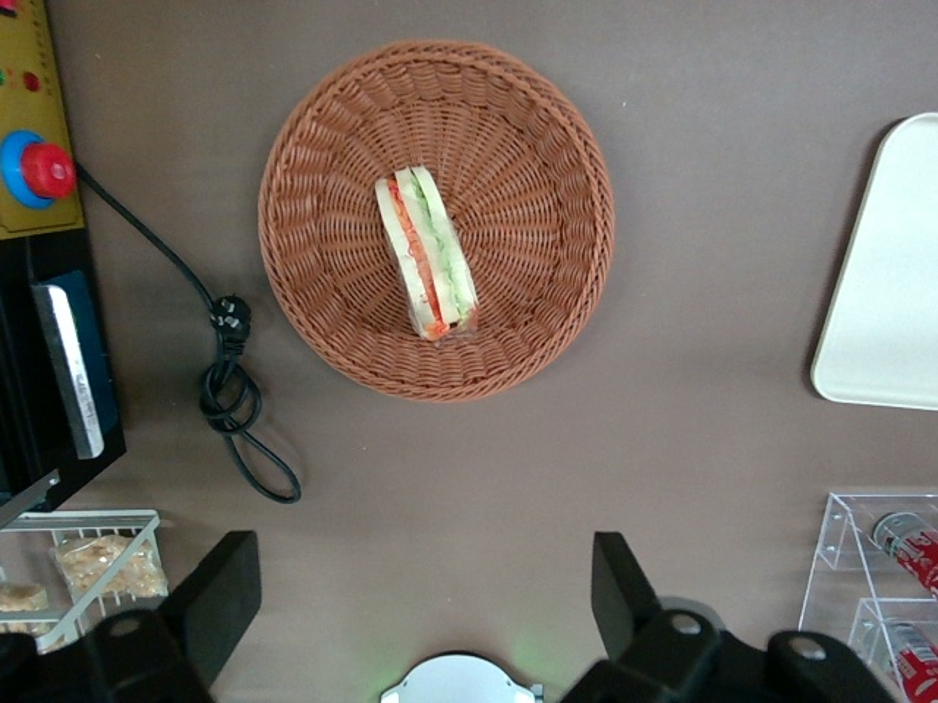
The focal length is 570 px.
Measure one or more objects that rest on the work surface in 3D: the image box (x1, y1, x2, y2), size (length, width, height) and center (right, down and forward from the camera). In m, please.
1. black power cord: [76, 164, 302, 504], [0.358, 0.092, 0.031], [-0.244, -0.018, 0.540] m

